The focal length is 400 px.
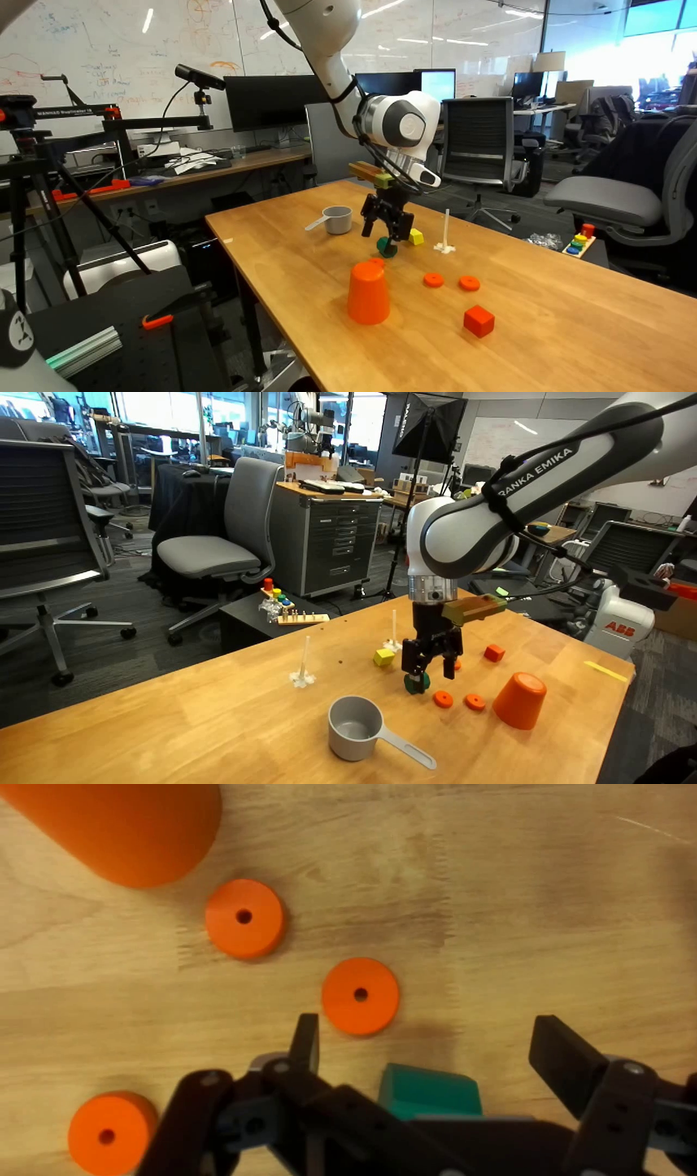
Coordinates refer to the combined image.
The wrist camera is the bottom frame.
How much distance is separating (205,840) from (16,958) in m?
0.106

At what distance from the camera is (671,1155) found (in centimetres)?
11.5

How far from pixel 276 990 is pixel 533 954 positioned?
0.131 metres

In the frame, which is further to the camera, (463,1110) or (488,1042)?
(488,1042)

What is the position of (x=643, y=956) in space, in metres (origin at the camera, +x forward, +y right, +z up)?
(0.207, 0.151, 0.013)

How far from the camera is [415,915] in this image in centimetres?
20.1

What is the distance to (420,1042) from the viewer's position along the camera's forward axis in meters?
0.199

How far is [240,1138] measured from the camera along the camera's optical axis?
0.369 ft

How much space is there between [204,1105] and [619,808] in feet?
0.790

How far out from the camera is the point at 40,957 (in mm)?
190

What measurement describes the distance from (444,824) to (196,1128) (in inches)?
7.10

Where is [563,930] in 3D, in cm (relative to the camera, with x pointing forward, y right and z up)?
(20.5, 10.9, 2.7)

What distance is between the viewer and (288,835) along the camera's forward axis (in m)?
0.199

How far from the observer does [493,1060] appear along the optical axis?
20.0 cm

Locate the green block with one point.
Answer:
(432, 1088)

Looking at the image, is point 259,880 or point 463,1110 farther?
point 259,880

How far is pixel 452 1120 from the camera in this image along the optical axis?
0.097 m
